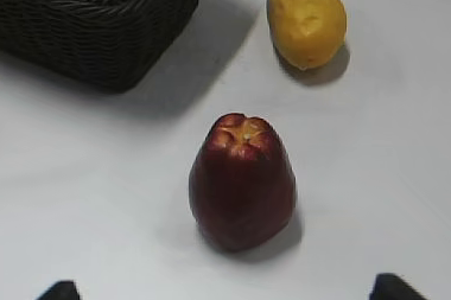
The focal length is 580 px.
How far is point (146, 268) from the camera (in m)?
0.378
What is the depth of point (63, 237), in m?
0.395
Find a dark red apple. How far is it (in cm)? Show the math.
Position in the image: (243, 196)
Edge pixels: (218, 120), (259, 243)
Size in the image = √((259 − 218)² + (243 − 120)²) = 130 px
True size ≈ 8.2 cm
Depth = focal length × true size ÷ size in the image = 580 × 8.2 ÷ 130 = 36.6 cm
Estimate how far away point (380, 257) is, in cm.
37.6
